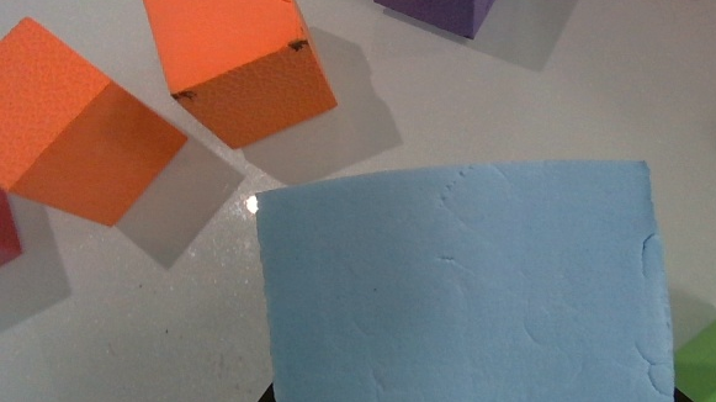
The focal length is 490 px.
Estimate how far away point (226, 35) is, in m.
0.195
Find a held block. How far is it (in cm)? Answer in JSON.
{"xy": [468, 322], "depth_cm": 6.6}
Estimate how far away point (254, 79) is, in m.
0.202
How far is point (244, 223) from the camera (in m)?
0.241
